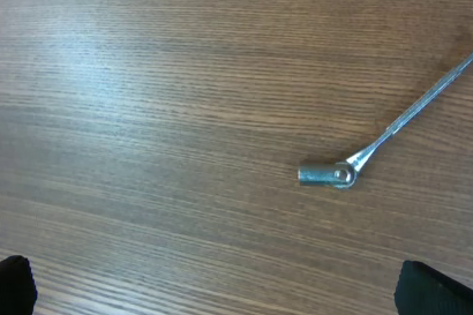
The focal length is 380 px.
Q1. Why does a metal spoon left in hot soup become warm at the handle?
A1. Heat travels along the metal by conduction, from the hot end to the cooler end.

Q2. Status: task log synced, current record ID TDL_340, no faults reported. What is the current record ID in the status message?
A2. The current record ID is TDL_340.

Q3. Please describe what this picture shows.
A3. A slim silver tool with a pivoting socket-like end lies on a brown wood-grain surface, with dark gripper tips at the two lower corners.

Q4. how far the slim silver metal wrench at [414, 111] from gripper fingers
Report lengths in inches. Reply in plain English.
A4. 7.3 inches away.

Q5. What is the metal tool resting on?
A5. It is lying on a brown surface with a wood-grain look.

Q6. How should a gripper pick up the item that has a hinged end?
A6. Grip it firmly around the slim handle, and expect the hinged end to swing as it lifts.

